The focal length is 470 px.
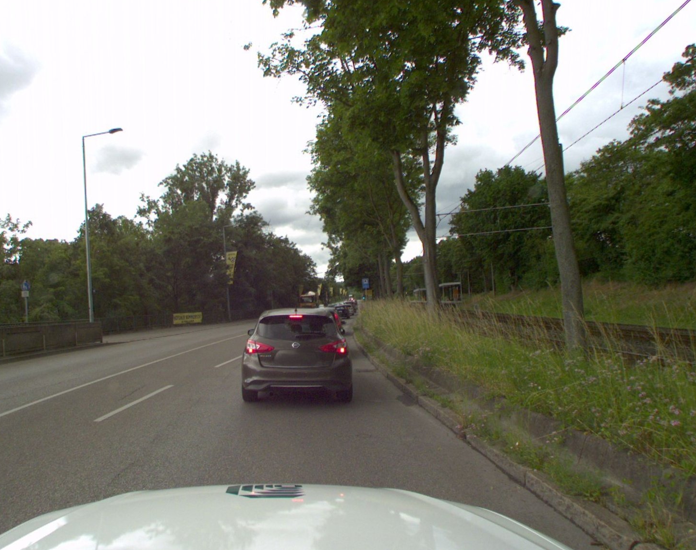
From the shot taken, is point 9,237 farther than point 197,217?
No

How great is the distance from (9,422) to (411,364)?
7186mm

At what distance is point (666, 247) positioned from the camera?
27041 mm

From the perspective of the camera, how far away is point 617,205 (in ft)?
110

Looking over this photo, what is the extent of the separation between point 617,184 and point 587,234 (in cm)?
327

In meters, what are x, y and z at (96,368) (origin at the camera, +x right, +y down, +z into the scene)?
(-6.73, 2.44, 11.25)

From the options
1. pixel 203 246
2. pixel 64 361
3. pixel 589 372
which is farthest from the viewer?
pixel 203 246

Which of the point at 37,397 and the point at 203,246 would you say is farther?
the point at 203,246

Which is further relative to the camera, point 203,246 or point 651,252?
point 203,246

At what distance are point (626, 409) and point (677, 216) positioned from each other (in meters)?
25.7

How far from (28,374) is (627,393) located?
456 inches

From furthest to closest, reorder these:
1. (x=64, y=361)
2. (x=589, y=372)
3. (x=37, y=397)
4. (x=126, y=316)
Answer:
(x=126, y=316), (x=64, y=361), (x=37, y=397), (x=589, y=372)

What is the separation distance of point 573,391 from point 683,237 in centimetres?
2475

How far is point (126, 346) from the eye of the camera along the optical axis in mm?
18018

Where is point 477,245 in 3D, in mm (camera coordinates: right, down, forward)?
(12819, -2887, 53151)

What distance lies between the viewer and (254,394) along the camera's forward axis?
723cm

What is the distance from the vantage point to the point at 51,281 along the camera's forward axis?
2735 centimetres

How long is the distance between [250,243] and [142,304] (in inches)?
1262

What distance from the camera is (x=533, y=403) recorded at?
523cm

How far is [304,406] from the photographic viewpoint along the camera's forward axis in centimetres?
695

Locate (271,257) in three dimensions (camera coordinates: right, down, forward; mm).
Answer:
(-12357, -2700, 71270)

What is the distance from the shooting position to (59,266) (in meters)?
27.5

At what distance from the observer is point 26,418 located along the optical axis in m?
5.73
